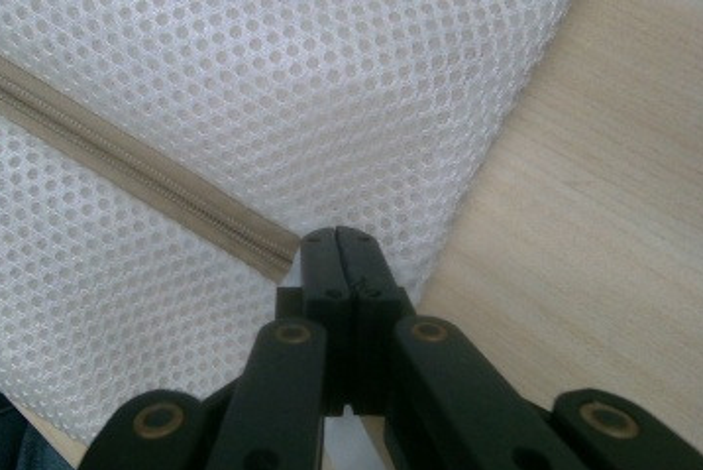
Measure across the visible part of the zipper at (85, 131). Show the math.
Physical size ≈ 1.4 cm
Edge pixels: (71, 155), (96, 115)
Apparent size = sqrt((96 - 71)^2 + (155 - 115)^2) = 47 px
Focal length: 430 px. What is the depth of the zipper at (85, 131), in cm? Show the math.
Depth = focal length * physical size / apparent size = 430 * 1.4 / 47 = 12.8 cm
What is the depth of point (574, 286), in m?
0.101
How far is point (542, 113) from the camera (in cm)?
10.6
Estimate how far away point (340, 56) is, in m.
0.116
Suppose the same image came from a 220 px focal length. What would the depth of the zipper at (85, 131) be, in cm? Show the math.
Depth = focal length * physical size / apparent size = 220 * 1.4 / 47 = 6.6 cm
